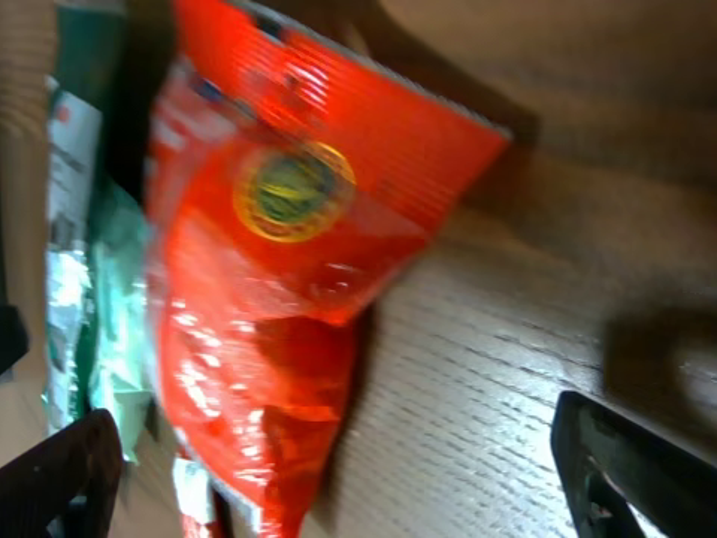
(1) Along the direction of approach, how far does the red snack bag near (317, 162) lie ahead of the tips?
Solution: approx. 4.4 centimeters
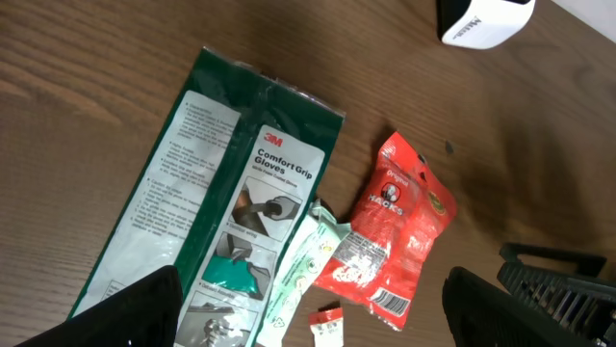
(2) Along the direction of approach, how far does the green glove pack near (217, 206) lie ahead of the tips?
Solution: approx. 14.0 centimeters
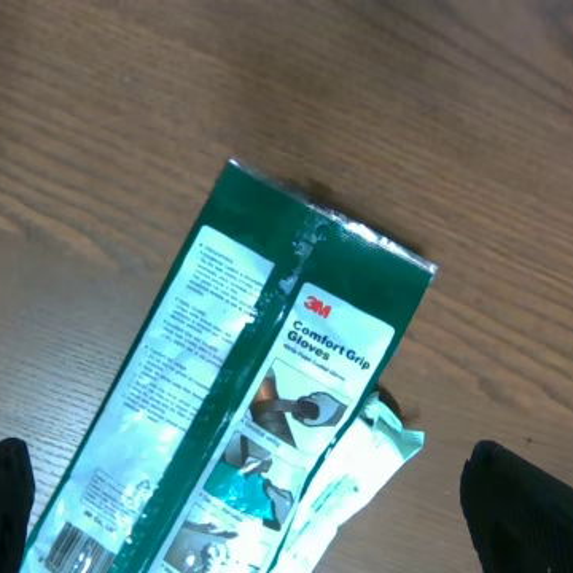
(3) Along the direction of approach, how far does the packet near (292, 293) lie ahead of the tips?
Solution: approx. 19.6 centimeters
